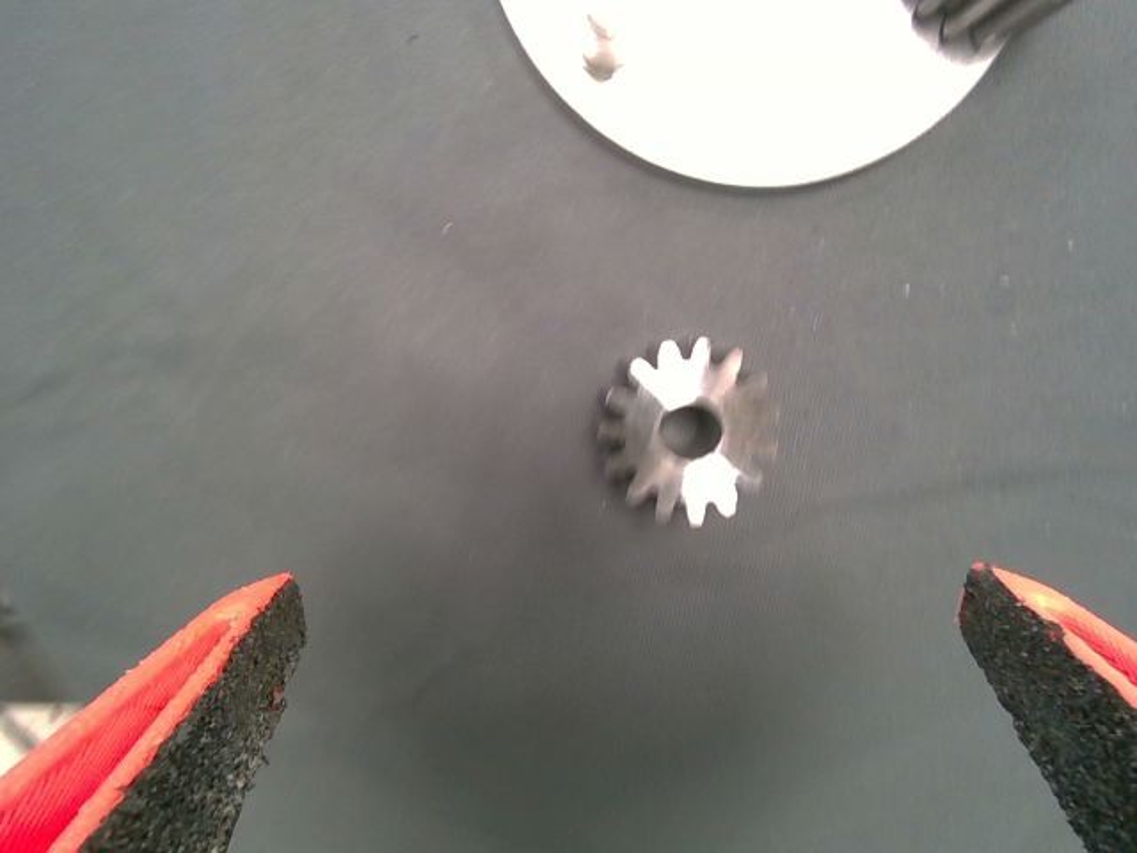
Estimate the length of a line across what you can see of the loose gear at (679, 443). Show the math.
Real span: about 4.1 cm
Opposite edges: (632, 503), (739, 368)
Span in the image = sqrt((739 - 632)^2 + (503 - 368)^2) = 172 px
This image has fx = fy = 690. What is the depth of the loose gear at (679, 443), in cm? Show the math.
Distance from the camera = focal length * real span / span in the image = 690 * 4.1 / 172 = 16.4 cm
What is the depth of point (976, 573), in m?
0.10
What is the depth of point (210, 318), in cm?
17.9
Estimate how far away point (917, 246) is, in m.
0.18
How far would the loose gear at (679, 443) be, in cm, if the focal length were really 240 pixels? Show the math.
Distance from the camera = focal length * real span / span in the image = 240 * 4.1 / 172 = 5.7 cm
